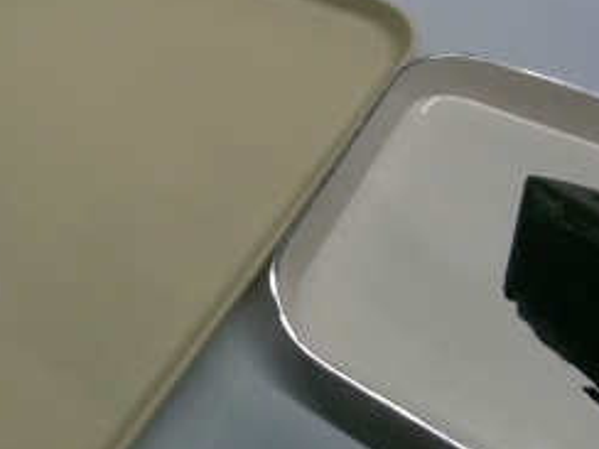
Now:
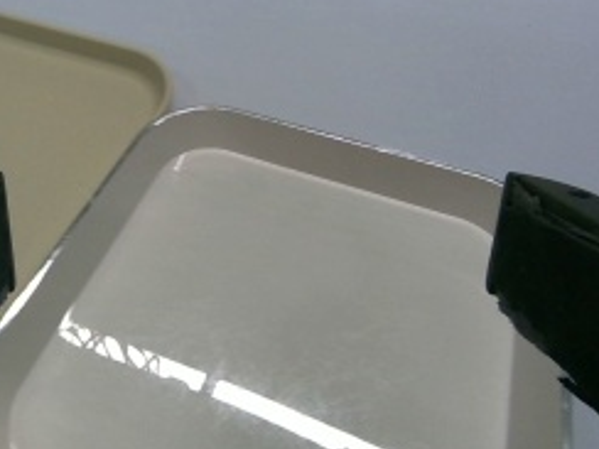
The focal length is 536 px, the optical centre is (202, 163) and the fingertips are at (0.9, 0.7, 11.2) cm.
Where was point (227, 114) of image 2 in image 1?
[476, 62]
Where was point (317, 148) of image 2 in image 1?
[573, 104]
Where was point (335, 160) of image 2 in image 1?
[590, 120]
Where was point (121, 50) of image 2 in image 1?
out of view
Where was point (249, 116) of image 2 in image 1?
[500, 66]
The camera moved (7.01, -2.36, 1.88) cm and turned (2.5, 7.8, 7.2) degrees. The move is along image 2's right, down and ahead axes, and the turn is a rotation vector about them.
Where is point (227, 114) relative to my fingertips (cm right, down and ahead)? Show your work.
In image 1: (476, 62)
Lens distortion: small
Without the rotation = (476, 62) rotated by (-2.5, -7.8, -7.2) degrees = (376, 64)
Parallax in x = 376 − 227 = 149 px
Pixels from centre = 376 − 202 = 174 px
Depth = (focal length × move right − pixels from centre × move ahead) ÷ parallax = (536 × 7.01 − 174 × 1.88) ÷ 149 = (3757.36 − 327.12) ÷ 149 = 3430.24 ÷ 149 = 23.0 cm
Right of the camera = (x − centre x) × depth ÷ focal length = (227 − 202) × 23.0 ÷ 536 = 1.1 cm
Down from the camera = (y − centre y) × depth ÷ focal length = (114 − 163) × 23.0 ÷ 536 = -2.1 cm
From the fingertips = (right, down, depth) − fingertips = (1.1, -2.1, 23.0) − (0.9, 0.7, 11.2) = (0.2, -2.8, 11.8) cm
If I closed now, would that point be between the fingertips? no
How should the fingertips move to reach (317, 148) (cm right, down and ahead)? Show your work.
In image 1: (573, 104)
Lens distortion: small
Without the rotation = (573, 104) rotated by (-2.5, -7.8, -7.2) degrees = (465, 93)
Parallax in x = 465 − 317 = 148 px
Pixels from centre = 465 − 202 = 263 px
Depth = (focal length × move right − pixels from centre × move ahead) ÷ parallax = (536 × 7.01 − 263 × 1.88) ÷ 148 = (3757.36 − 494.44) ÷ 148 = 3262.92 ÷ 148 = 22.0 cm
Right of the camera = (x − centre x) × depth ÷ focal length = (317 − 202) × 22.0 ÷ 536 = 4.7 cm
Down from the camera = (y − centre y) × depth ÷ focal length = (148 − 163) × 22.0 ÷ 536 = -0.6 cm
From the fingertips = (right, down, depth) − fingertips = (4.7, -0.6, 22.0) − (0.9, 0.7, 11.2) = (3.8, -1.3, 10.8) cm
If I closed now, would that point be between the fingertips? no
